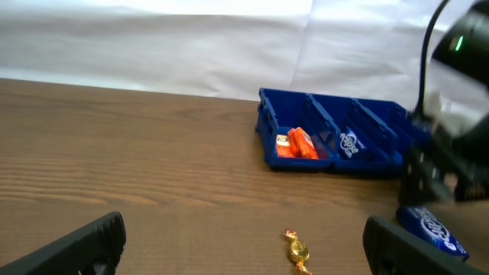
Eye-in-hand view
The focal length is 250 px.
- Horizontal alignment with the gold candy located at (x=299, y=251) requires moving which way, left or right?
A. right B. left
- A.
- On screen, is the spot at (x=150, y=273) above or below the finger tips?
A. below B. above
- A.
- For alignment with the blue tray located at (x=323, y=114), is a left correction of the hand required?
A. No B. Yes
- A.
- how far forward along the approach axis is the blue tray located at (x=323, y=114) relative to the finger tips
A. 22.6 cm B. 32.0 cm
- B.
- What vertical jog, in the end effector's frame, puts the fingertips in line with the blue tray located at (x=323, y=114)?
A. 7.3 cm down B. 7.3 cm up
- A.
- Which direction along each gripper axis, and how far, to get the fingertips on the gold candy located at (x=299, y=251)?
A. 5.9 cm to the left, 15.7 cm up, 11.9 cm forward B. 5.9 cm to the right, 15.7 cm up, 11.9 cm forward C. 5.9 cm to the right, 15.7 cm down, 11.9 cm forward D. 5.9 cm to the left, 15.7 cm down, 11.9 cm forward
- C.
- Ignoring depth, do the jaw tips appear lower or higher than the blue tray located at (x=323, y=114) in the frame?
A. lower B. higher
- A.
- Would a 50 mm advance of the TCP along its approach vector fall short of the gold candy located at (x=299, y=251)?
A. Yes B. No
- A.
